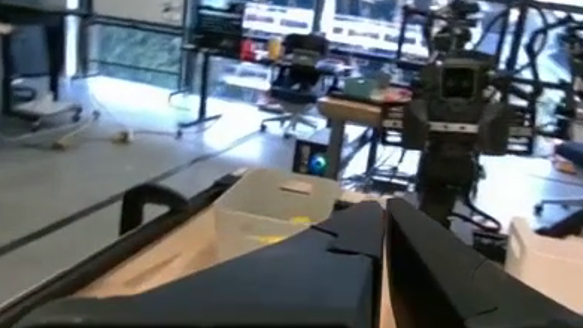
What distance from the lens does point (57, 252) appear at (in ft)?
7.806

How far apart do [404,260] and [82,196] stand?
3219 mm

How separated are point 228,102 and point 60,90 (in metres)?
1.551

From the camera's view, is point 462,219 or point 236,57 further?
point 236,57

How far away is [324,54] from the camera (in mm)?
3959

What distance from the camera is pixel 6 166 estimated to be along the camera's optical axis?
3.377 metres

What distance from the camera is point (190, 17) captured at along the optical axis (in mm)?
4774

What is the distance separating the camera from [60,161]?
3.545m

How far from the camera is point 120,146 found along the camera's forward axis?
402.9 cm

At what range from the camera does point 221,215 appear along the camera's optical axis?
610mm

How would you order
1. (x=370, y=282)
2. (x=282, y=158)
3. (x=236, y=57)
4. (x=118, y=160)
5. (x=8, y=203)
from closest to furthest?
1. (x=370, y=282)
2. (x=8, y=203)
3. (x=118, y=160)
4. (x=282, y=158)
5. (x=236, y=57)

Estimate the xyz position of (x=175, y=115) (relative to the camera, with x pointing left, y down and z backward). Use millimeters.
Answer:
(1155, -493, -4972)

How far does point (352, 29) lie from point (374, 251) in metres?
4.406

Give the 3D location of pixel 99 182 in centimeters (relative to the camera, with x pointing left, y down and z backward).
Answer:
(122.7, 11.5, -324.4)

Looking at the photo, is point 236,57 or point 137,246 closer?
point 137,246

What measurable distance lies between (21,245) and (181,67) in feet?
9.507

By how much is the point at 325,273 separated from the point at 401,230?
0.076ft

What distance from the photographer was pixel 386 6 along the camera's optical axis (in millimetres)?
4141

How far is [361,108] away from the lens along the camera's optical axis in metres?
2.093

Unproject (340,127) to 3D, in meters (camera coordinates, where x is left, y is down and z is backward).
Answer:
(-0.227, -0.166, -2.171)

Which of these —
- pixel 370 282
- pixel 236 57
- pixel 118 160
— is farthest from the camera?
pixel 236 57

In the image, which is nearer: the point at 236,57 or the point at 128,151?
the point at 128,151

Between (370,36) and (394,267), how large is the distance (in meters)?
4.362
